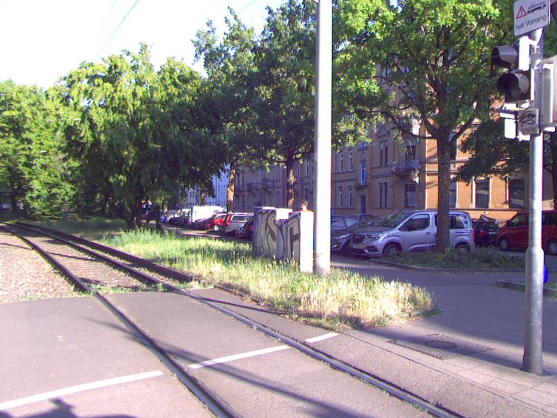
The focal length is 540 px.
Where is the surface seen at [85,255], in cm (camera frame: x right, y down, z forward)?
(-671, 156, 1925)

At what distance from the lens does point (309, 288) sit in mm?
8451

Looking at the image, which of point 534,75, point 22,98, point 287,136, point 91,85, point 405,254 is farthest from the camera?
point 22,98

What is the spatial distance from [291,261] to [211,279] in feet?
5.51

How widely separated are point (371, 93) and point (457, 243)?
575cm

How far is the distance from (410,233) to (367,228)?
141 centimetres

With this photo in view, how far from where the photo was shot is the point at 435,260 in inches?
570

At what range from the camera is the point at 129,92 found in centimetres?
2649

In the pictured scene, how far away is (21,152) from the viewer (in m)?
50.0

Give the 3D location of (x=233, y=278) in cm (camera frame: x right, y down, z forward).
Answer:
(-82, 124, 1013)

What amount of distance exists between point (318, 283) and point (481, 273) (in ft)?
22.1

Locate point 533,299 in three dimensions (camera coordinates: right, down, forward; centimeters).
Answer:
(432, 148, 914)

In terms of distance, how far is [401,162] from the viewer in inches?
1793

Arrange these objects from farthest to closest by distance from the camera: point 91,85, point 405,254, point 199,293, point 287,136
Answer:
point 91,85 > point 287,136 > point 405,254 > point 199,293

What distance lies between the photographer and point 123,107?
28580 millimetres

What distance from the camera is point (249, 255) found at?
13.2 meters

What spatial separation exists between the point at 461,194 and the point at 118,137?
89.4 feet

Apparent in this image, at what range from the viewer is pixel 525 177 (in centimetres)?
3927

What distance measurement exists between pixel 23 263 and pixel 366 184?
38179 mm

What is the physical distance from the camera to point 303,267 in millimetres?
10375

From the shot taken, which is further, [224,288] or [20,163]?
[20,163]

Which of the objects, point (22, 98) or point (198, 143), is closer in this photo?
point (198, 143)
